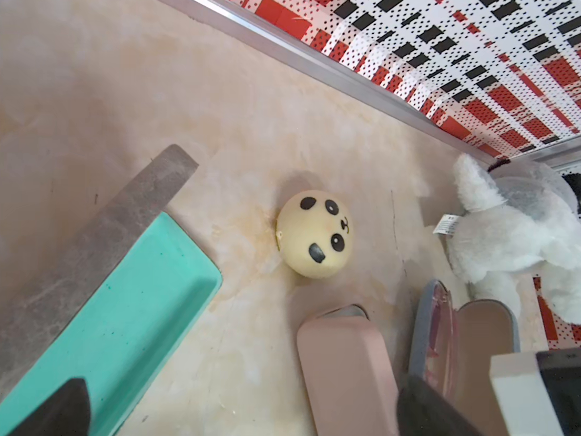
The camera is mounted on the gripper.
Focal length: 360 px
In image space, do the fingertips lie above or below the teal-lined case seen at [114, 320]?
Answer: below
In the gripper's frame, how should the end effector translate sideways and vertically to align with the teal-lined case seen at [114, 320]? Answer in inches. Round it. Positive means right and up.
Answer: [-3, -3]
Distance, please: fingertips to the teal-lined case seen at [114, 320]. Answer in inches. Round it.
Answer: 5
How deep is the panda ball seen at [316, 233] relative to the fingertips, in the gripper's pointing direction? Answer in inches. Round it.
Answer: 7
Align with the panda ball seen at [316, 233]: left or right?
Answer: right
